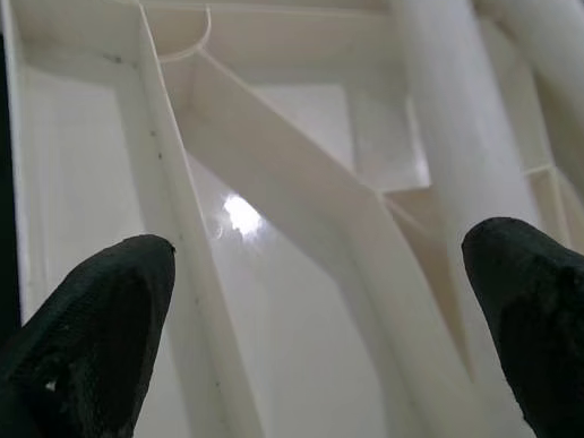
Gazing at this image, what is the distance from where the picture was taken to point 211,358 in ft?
0.500

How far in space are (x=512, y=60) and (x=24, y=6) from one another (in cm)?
24.8

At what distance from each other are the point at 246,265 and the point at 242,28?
113 mm

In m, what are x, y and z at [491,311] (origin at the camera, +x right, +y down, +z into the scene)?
(0.039, 0.018, 0.091)

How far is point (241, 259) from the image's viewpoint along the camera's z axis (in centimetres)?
18.0

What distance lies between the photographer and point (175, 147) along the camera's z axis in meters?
0.164

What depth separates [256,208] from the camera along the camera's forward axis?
193mm

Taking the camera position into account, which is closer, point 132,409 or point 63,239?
point 132,409

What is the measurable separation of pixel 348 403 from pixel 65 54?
0.598 feet

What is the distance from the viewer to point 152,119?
0.186 m

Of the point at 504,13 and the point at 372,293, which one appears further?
the point at 504,13

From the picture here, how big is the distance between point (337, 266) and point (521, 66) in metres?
0.167

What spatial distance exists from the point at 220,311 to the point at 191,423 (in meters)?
0.036

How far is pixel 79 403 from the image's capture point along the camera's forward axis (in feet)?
0.207

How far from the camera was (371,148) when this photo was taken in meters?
0.231

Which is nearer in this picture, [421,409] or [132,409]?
[132,409]

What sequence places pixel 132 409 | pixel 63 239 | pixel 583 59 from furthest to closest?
pixel 583 59 > pixel 63 239 > pixel 132 409

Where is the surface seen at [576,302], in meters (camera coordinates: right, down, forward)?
(0.042, 0.012, 0.068)

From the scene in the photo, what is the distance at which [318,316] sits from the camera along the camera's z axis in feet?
0.586

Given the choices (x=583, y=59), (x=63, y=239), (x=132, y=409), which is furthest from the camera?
(x=583, y=59)

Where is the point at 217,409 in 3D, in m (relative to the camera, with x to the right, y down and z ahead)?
(-0.024, 0.060, 0.147)

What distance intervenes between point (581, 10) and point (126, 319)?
0.913ft

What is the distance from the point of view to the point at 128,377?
0.077 metres
